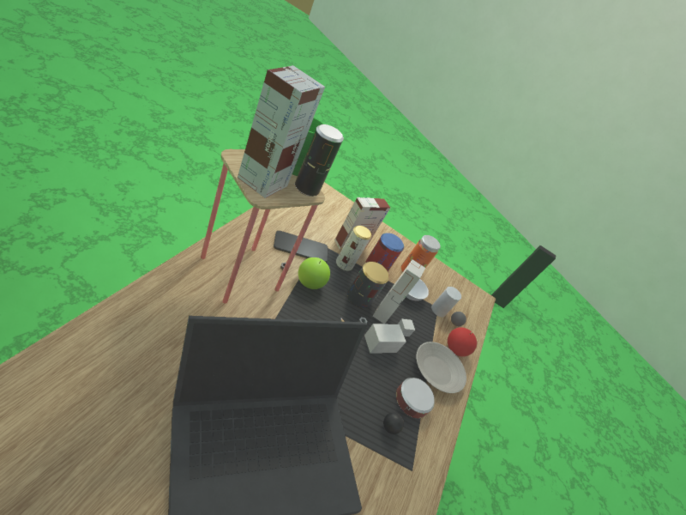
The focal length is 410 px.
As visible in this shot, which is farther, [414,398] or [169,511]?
[414,398]

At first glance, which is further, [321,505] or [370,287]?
[370,287]

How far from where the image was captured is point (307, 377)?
80.1 centimetres

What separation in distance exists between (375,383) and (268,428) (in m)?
0.279

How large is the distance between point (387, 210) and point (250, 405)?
0.647 metres

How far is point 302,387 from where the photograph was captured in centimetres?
81.1

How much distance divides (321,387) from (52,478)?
1.469 ft

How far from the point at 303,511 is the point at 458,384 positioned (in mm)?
494

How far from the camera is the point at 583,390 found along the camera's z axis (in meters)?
2.220

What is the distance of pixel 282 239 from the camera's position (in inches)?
45.11

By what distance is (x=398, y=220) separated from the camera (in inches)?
105.51

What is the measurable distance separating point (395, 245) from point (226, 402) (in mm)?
618

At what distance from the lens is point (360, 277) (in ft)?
3.422

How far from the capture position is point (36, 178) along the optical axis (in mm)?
1760

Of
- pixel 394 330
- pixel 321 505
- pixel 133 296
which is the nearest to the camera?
pixel 321 505

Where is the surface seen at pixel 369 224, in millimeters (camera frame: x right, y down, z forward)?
(76, -95, 1191)

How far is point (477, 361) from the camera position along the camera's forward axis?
1126 millimetres

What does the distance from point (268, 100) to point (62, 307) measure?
1.219 m

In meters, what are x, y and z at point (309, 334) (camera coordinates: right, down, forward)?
(-0.061, 0.138, 0.743)

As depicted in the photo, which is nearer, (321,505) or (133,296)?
(321,505)

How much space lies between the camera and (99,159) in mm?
1991

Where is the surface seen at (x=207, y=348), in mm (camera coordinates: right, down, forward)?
(-225, 152, 683)

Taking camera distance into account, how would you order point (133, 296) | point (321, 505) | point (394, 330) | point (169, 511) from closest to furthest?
1. point (169, 511)
2. point (321, 505)
3. point (133, 296)
4. point (394, 330)
